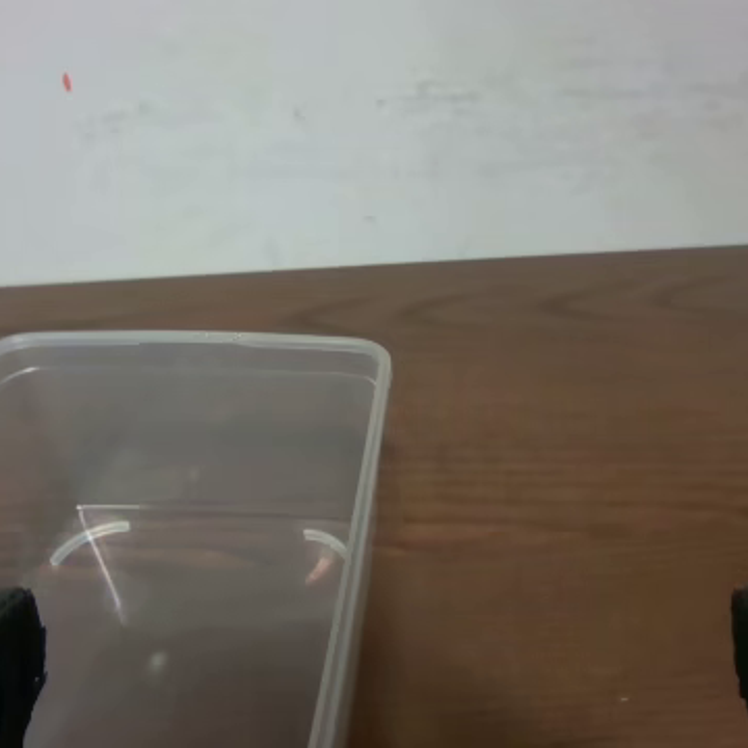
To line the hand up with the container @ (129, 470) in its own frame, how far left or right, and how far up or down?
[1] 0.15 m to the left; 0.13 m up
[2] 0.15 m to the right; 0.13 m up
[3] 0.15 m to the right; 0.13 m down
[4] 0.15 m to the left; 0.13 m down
[4] 0.15 m to the left; 0.13 m down
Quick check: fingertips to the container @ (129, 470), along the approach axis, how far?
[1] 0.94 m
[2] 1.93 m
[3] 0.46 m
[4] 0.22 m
[4] 0.22 m
